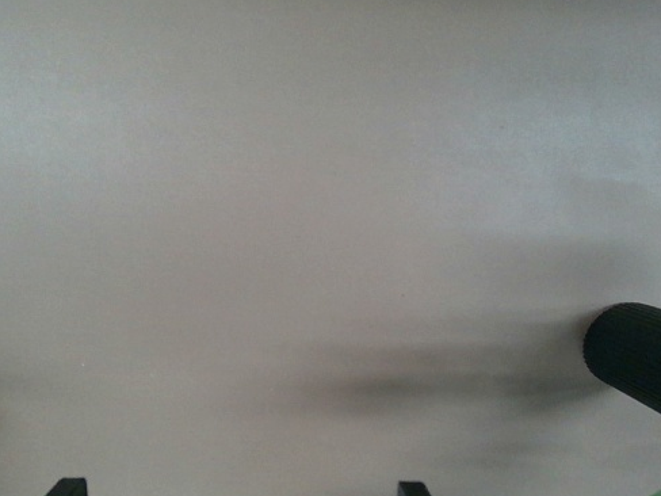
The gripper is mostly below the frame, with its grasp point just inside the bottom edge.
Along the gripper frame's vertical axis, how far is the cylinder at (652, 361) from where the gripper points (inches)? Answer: down by 1
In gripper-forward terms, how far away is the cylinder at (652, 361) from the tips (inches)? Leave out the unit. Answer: 11
